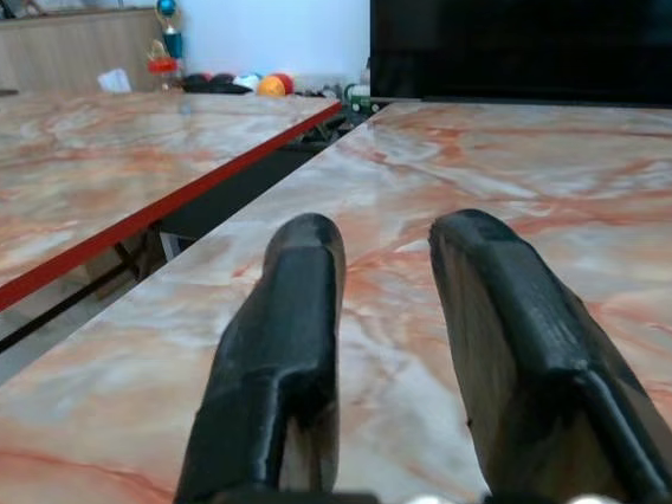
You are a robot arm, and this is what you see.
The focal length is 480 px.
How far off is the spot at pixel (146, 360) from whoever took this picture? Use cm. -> The depth is 27 centimeters.
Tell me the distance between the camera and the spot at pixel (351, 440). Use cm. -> Around 22 centimeters.
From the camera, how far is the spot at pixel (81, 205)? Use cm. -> Around 49 centimeters.
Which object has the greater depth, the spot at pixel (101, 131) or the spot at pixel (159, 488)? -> The spot at pixel (101, 131) is the farther one.
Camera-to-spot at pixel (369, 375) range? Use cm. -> Its depth is about 25 centimeters.
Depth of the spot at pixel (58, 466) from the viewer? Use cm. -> It's roughly 21 centimeters from the lens.
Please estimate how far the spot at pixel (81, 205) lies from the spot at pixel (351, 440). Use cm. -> Just about 42 centimeters.
